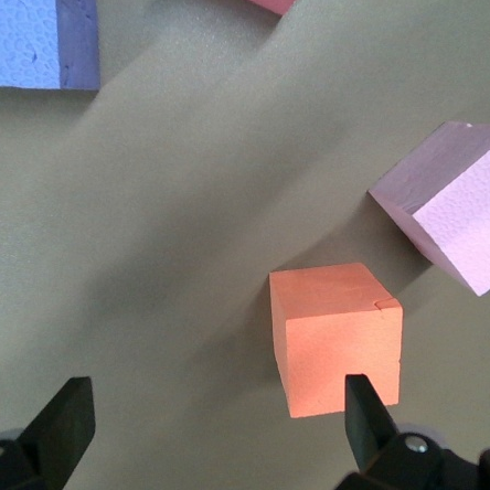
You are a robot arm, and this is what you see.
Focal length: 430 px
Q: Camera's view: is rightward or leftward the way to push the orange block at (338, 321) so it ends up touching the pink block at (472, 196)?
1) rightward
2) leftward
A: 1) rightward
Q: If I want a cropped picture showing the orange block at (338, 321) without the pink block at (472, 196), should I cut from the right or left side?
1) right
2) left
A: 1) right
